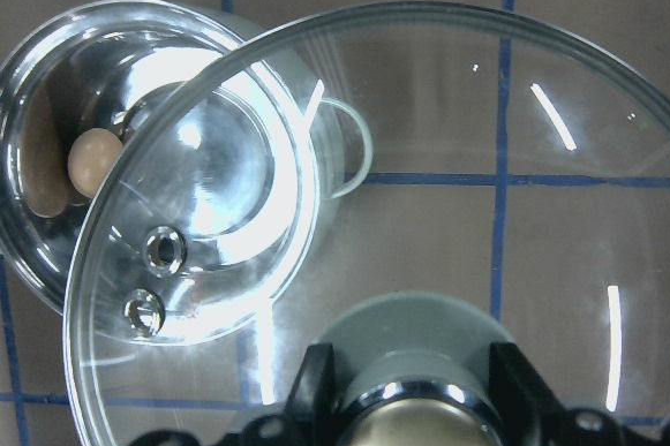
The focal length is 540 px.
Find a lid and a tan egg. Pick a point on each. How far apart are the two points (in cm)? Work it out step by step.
Lid: pixel (539, 190), depth ≈ 48.4 cm
Tan egg: pixel (96, 150), depth ≈ 42.5 cm
Offset across the image ≈ 37.1 cm
Depth offset = 48.4 − 42.5 = 5.9 cm
Distance = √(offset across the image² + depth offset²) = √(37.1² + 5.9²) = 37.6 cm
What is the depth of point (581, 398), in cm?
51.8
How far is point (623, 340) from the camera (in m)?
0.505
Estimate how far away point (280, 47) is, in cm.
18.3
